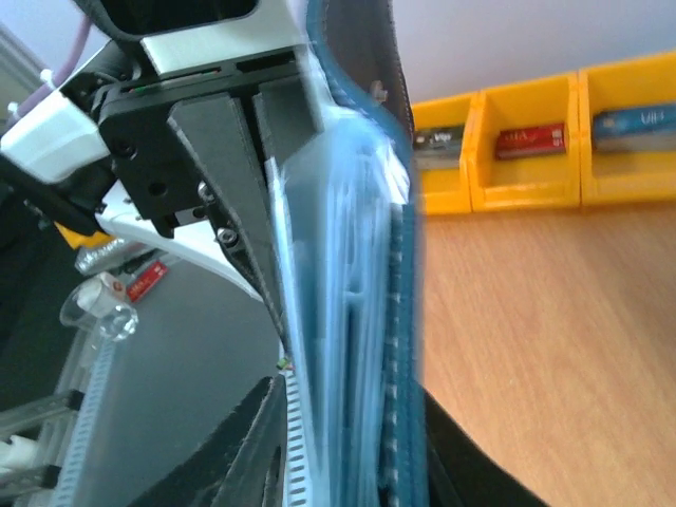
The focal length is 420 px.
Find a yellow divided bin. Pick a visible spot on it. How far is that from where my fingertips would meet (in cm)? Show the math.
Where the fingertips would meet: pixel (337, 397), depth ≈ 9.5 cm
Yellow divided bin: pixel (491, 176), depth ≈ 56.7 cm
Forward = object depth − fingertip depth = 56.7 − 9.5 = 47.2 cm
Right of the fingertips ≈ 21.4 cm
Down from the fingertips ≈ -13.5 cm
Straight-line distance = √(forward² + right² + down²) = √(47.2² + 21.4² + (-13.5)²) = 53.6 cm
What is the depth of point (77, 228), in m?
0.439
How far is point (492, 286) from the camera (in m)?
0.481
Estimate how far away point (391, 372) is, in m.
0.064
